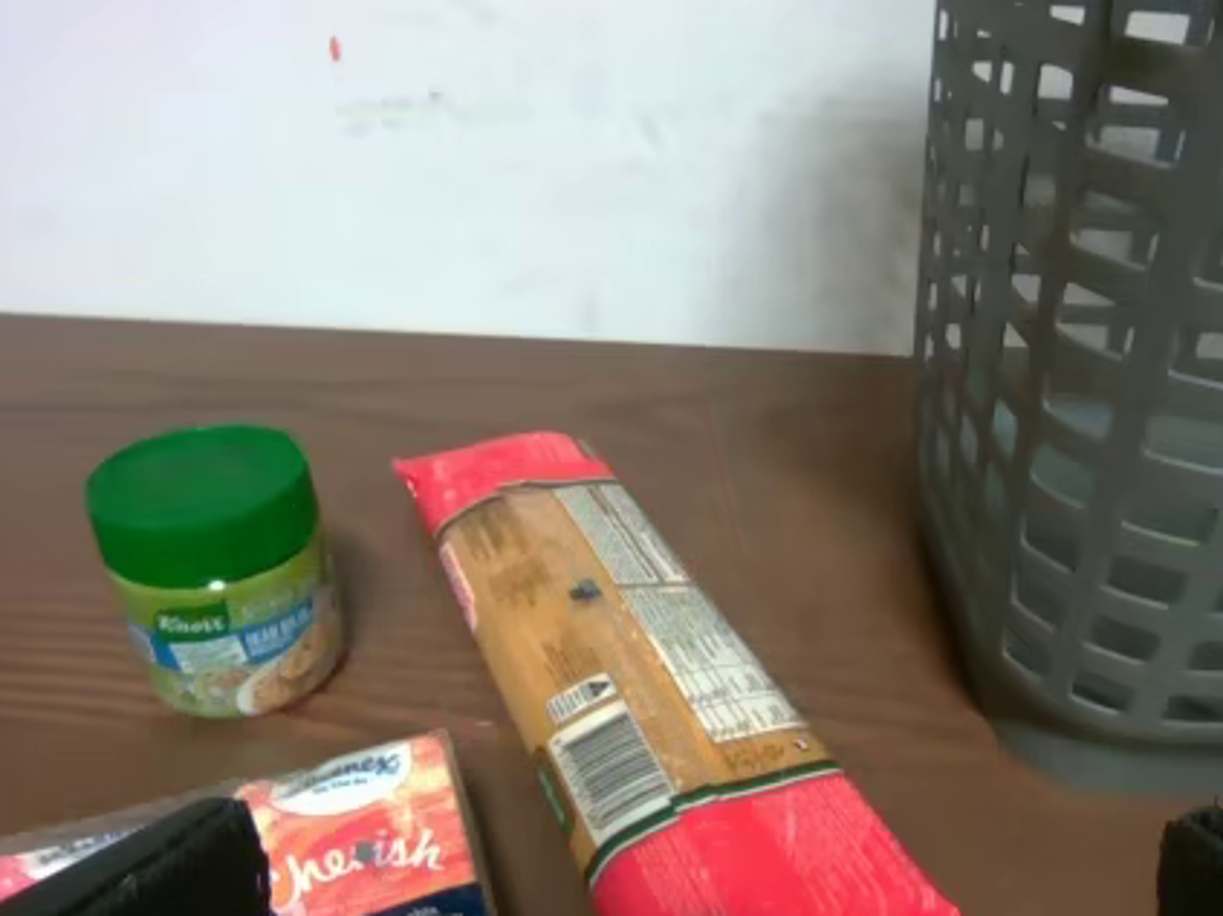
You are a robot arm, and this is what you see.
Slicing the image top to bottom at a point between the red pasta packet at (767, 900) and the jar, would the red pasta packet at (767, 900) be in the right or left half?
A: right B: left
A
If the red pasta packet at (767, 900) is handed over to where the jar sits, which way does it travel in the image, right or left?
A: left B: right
A
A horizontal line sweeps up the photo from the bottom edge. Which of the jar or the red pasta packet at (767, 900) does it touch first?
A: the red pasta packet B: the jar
A
